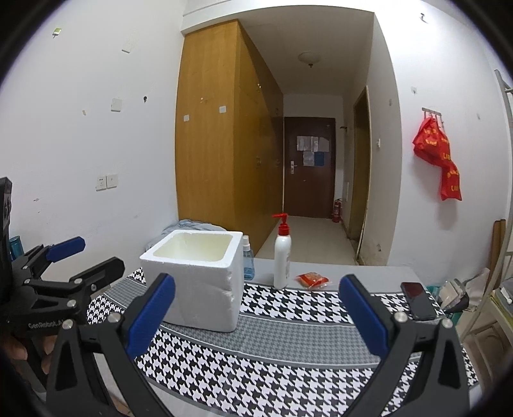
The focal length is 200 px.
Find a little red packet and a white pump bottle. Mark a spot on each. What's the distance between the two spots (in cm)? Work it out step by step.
Little red packet: pixel (313, 279), depth ≈ 49.7 cm
White pump bottle: pixel (282, 257), depth ≈ 47.2 cm
Offset across the image ≈ 11.3 cm
Depth offset = 49.7 - 47.2 = 2.5 cm
Total distance = sqrt(offset across the image^2 + depth offset^2) = sqrt(11.3^2 + 2.5^2) = 11.6 cm
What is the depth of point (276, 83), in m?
2.795
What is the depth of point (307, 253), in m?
2.358
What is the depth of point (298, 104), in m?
3.423
